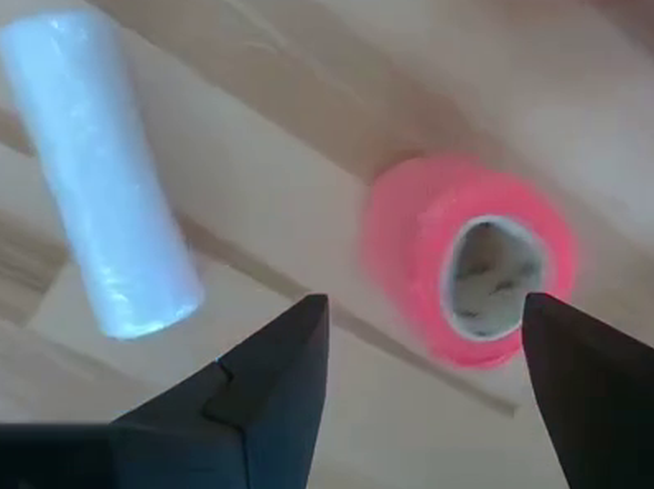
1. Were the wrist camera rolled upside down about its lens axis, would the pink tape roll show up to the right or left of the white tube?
Left.
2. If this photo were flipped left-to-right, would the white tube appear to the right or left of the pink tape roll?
Right.
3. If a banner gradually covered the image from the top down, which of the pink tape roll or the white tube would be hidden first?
The white tube.
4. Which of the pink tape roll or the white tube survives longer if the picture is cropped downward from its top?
The pink tape roll.
